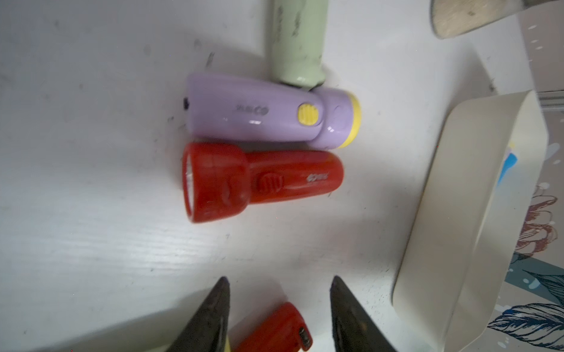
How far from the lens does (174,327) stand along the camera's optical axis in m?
0.157

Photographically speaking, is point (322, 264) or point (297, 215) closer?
point (297, 215)

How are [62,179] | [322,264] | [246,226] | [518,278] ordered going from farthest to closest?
[518,278], [322,264], [246,226], [62,179]

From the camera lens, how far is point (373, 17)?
0.654ft

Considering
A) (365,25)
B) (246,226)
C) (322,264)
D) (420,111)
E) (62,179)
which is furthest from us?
(420,111)

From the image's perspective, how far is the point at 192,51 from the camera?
126mm

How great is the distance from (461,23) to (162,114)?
0.330m

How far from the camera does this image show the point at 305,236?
0.210m

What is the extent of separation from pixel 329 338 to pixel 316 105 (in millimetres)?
279

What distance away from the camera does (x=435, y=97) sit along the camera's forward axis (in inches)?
11.42

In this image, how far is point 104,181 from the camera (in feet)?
0.382

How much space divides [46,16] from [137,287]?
0.150m

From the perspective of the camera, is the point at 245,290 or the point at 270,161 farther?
the point at 245,290

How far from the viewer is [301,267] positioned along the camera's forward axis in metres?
0.216

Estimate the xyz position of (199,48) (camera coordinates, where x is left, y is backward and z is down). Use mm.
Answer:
(53, -127, -77)

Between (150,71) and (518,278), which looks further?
(518,278)

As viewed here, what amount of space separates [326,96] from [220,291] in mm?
127

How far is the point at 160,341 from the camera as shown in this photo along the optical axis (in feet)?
0.502

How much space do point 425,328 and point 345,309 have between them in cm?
31.0

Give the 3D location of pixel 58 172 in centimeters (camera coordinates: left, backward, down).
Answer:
(11.9, -10.5, -0.2)

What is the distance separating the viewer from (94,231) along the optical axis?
0.119m

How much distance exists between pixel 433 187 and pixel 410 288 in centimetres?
14.6

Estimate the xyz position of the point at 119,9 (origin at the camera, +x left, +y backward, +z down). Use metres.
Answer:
(0.087, -0.105, -0.084)
